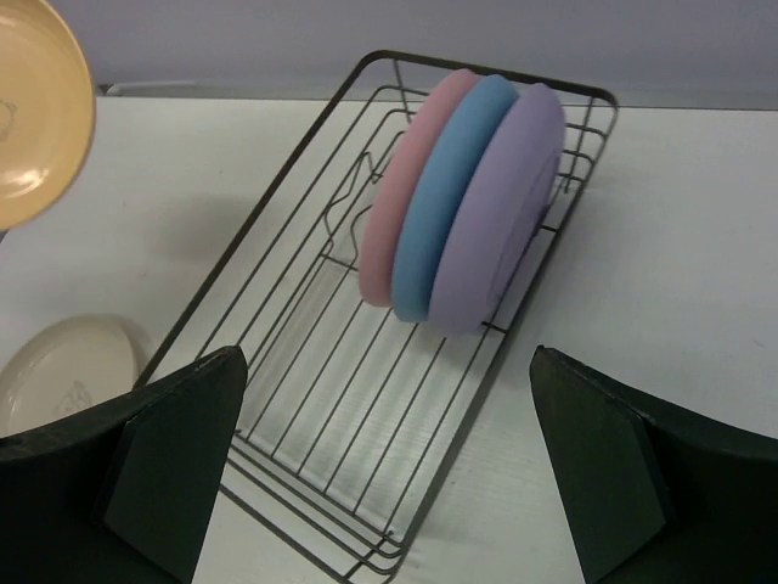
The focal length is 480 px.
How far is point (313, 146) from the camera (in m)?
0.596
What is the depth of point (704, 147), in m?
0.454
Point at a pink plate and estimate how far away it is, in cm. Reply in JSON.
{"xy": [407, 183], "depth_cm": 29.3}
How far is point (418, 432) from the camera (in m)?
0.412
